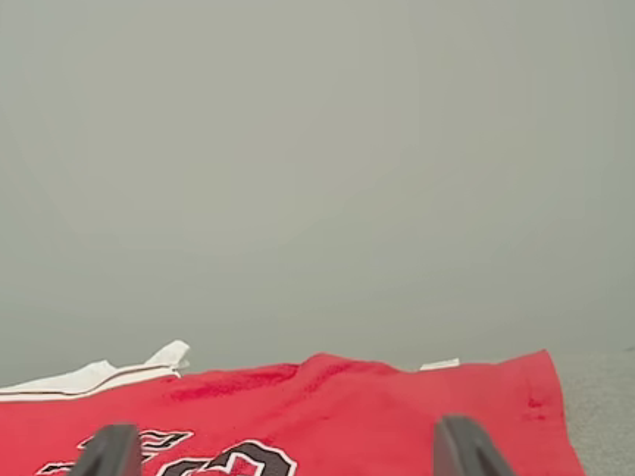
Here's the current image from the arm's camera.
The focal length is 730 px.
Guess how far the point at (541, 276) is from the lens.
Around 29.5 in.
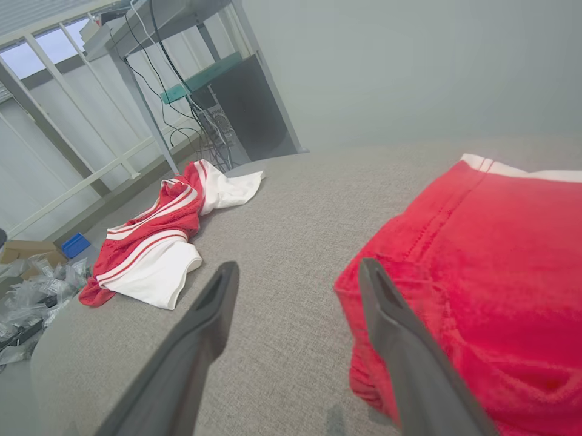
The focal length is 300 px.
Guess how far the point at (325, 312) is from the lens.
Around 7.8 in.
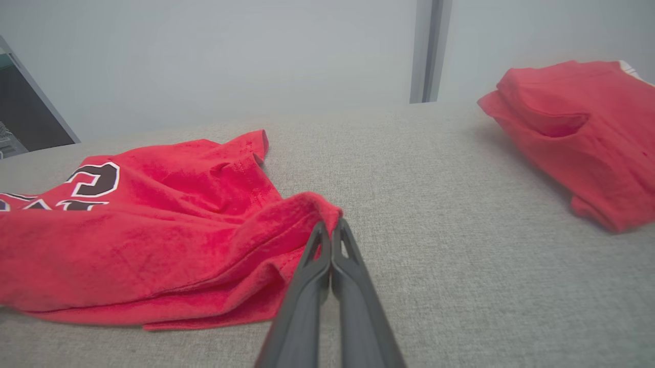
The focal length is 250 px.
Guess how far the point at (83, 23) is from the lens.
Around 20.4 in.
